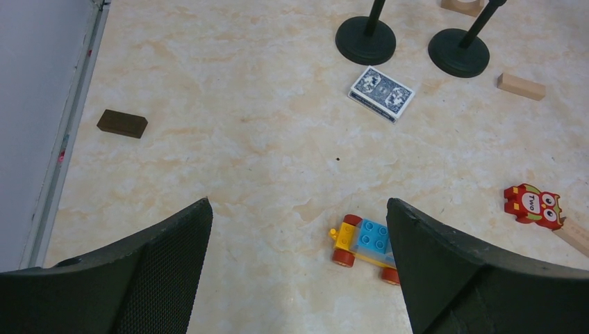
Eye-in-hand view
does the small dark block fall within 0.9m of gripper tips yep
